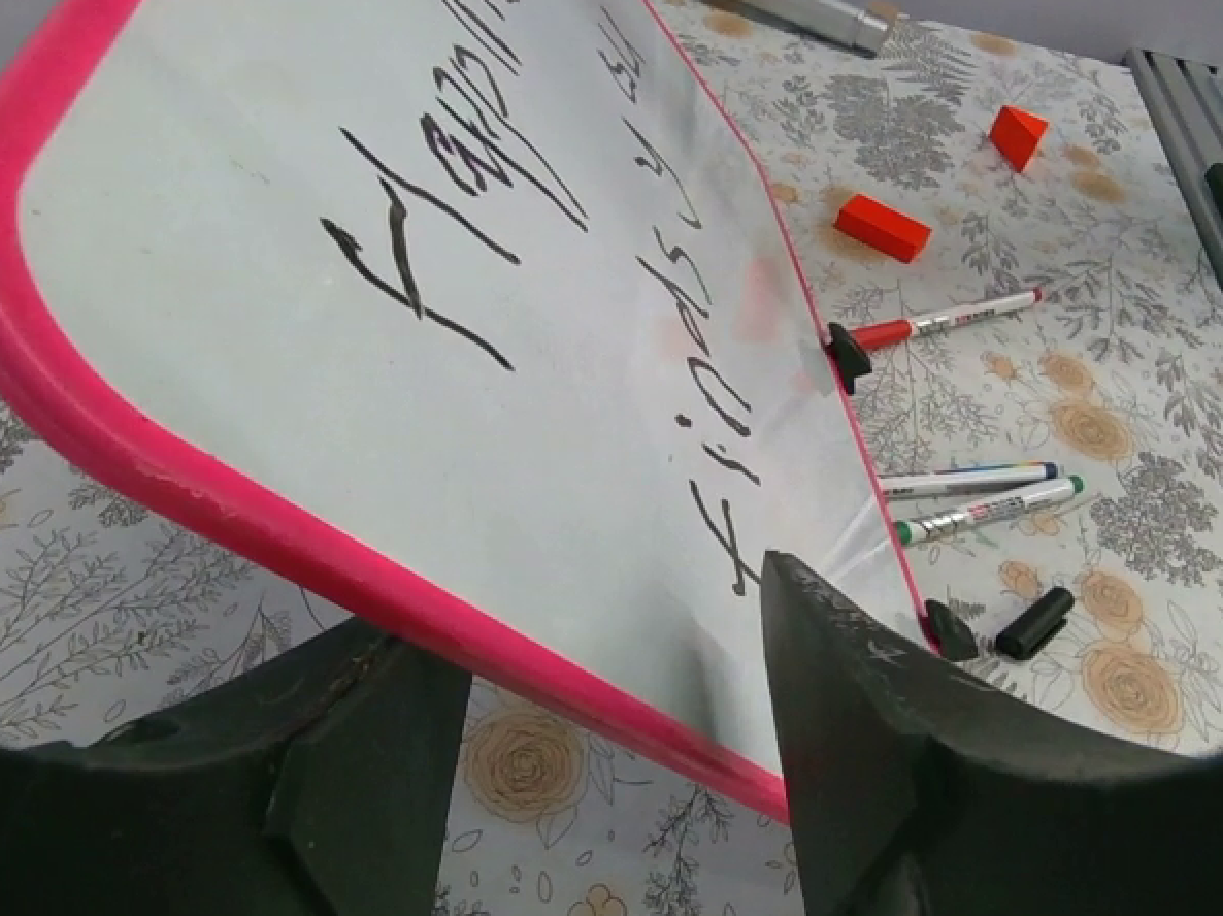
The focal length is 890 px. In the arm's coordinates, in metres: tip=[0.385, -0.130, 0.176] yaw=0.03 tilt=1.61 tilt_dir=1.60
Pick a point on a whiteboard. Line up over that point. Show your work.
Whiteboard: at (366, 275)
Spot straight below the gripper: (615, 572)
Error right in the picture ≈ -0.039 m
Error up in the picture ≈ 0.012 m
Picture right, in the arm's axes = (cos(yaw), sin(yaw)) = (cos(0.03), sin(0.03)) = (1.000, 0.030)
Picture up, in the arm's axes = (-sin(yaw), cos(yaw)) = (-0.030, 1.000)
Move = error right × picture right + error up × picture up = -0.039 × (1.000, 0.030) + 0.012 × (-0.030, 1.000) = (-0.039, 0.011) m
Goal = tip + move = (0.385, -0.130) + (-0.039, 0.011) = (0.346, -0.119) m
Distance to move = √((-0.039)² + 0.011²) = 0.041 m
Already lined up (within 0.02 m)? 0.041 ≥ 0.02, so no
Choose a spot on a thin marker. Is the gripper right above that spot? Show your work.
Thin marker: at (980, 477)
Spot straight below the gripper: (615, 572)
Error right in the picture ≈ 0.177 m
Error up in the picture ≈ 0.175 m
Picture right, in the arm's axes = (cos(yaw), sin(yaw)) = (cos(0.03), sin(0.03)) = (1.000, 0.030)
Picture up, in the arm's axes = (-sin(yaw), cos(yaw)) = (-0.030, 1.000)
Move = error right × picture right + error up × picture up = 0.177 × (1.000, 0.030) + 0.175 × (-0.030, 1.000) = (0.172, 0.180) m
Goal = tip + move = (0.385, -0.130) + (0.172, 0.180) = (0.557, 0.050) m
Distance to move = √(0.172² + 0.180²) = 0.249 m
Lined up (within 0.02 m)? 0.249 ≥ 0.02, so no
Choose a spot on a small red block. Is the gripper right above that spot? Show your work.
Small red block: at (871, 223)
Spot straight below the gripper: (615, 572)
Error right in the picture ≈ 0.161 m
Error up in the picture ≈ 0.364 m
Picture right, in the arm's axes = (cos(yaw), sin(yaw)) = (cos(0.03), sin(0.03)) = (1.000, 0.030)
Picture up, in the arm's axes = (-sin(yaw), cos(yaw)) = (-0.030, 1.000)
Move = error right × picture right + error up × picture up = 0.161 × (1.000, 0.030) + 0.364 × (-0.030, 1.000) = (0.150, 0.369) m
Goal = tip + move = (0.385, -0.130) + (0.150, 0.369) = (0.535, 0.239) m
Distance to move = √(0.150² + 0.369²) = 0.398 m
Lined up (within 0.02 m)? 0.398 ≥ 0.02, so no
